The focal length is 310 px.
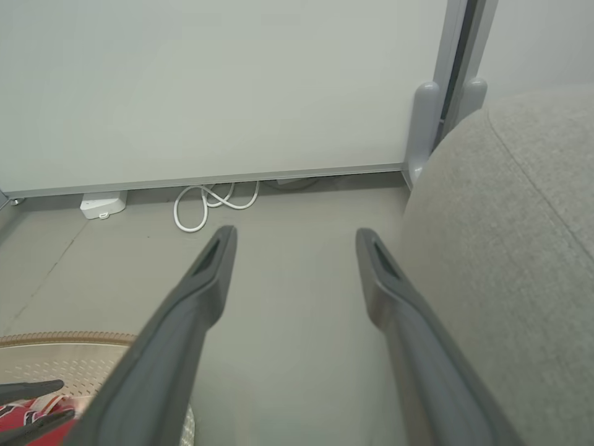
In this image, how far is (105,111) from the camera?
0.54 metres

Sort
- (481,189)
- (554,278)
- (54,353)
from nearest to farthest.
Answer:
(554,278), (481,189), (54,353)

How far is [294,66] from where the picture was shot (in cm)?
48.5

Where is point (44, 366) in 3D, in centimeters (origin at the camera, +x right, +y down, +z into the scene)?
(-30.9, 17.5, 35.6)

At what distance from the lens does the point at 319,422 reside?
38.5 centimetres

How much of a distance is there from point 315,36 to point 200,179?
361 millimetres

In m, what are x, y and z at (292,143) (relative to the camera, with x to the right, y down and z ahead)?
(-0.010, -0.155, 0.586)

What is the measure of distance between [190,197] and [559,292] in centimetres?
70.3

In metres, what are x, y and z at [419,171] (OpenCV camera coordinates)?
(0.239, -0.100, 0.589)

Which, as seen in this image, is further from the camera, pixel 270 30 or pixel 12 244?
pixel 12 244

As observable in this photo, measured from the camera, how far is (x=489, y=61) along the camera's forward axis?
475 mm

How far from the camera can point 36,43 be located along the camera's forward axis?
45.5 cm

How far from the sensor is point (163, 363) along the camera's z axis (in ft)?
0.20

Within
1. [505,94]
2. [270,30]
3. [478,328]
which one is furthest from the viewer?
[505,94]

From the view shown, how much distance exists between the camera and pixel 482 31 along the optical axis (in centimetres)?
44.5

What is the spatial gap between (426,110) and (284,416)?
1.755 feet

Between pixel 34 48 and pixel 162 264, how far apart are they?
41.5 centimetres

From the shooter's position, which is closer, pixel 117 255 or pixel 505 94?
pixel 505 94

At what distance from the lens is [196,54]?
1.548ft

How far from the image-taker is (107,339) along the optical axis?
1.049 ft

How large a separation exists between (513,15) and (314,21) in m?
0.30

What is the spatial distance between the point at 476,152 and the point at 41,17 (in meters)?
0.62

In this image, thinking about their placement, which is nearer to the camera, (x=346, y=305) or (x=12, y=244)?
(x=346, y=305)
